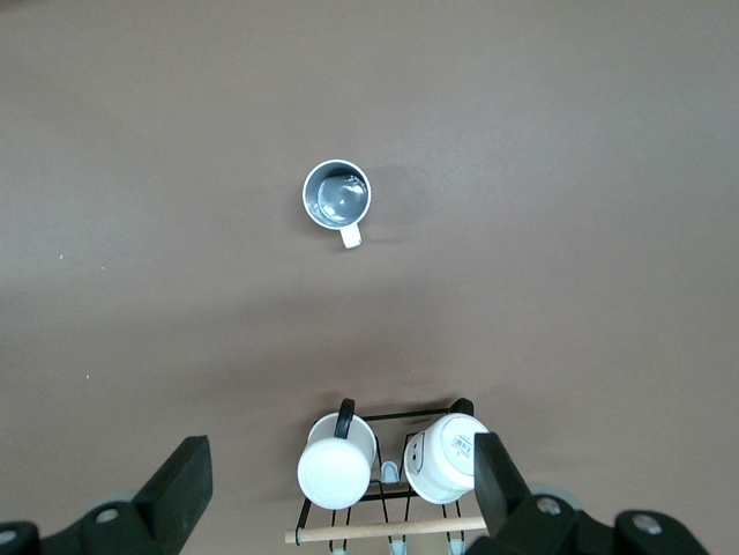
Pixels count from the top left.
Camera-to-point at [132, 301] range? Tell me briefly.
About 66.1 cm from the camera.

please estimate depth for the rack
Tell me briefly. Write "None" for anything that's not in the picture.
About 64.3 cm.

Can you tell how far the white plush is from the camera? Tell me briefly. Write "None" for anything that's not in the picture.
None

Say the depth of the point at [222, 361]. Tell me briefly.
Approximately 66.8 cm.

